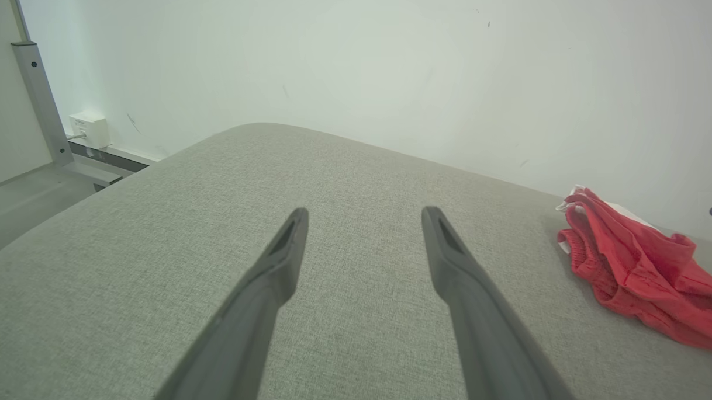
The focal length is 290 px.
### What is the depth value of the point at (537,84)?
approximately 57.7 centimeters

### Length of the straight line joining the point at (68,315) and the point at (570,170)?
approximately 84.4 centimeters

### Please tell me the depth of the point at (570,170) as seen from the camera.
approximately 63.7 centimeters

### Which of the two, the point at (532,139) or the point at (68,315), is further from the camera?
the point at (532,139)

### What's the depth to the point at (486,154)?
approximately 66.3 centimeters

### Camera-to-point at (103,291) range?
approximately 20.9 centimeters

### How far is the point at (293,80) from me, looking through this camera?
approximately 67.8 centimeters

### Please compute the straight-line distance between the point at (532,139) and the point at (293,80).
approximately 56.5 centimeters

